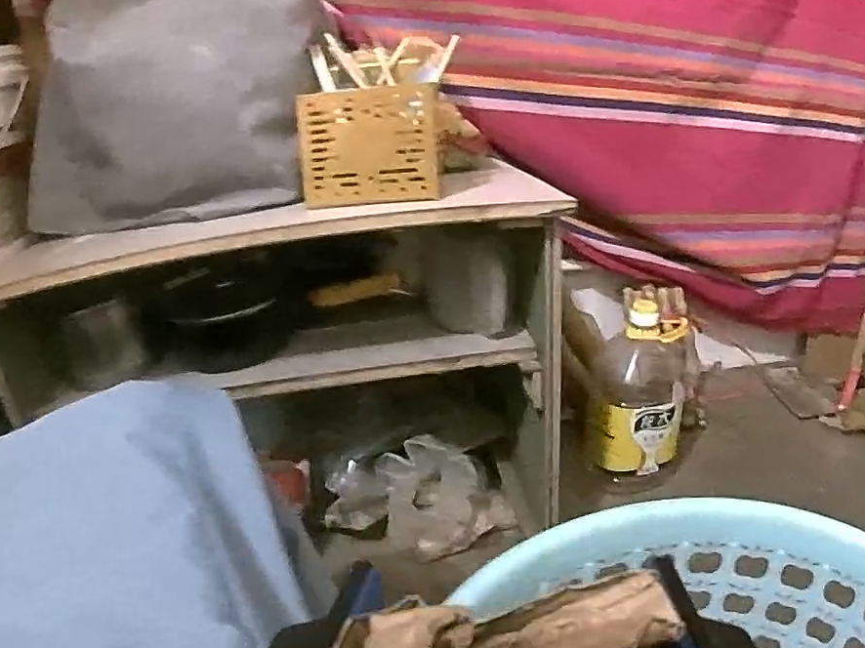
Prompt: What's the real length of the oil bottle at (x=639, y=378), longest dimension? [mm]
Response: 348

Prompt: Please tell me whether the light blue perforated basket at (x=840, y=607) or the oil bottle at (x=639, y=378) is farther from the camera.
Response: oil bottle

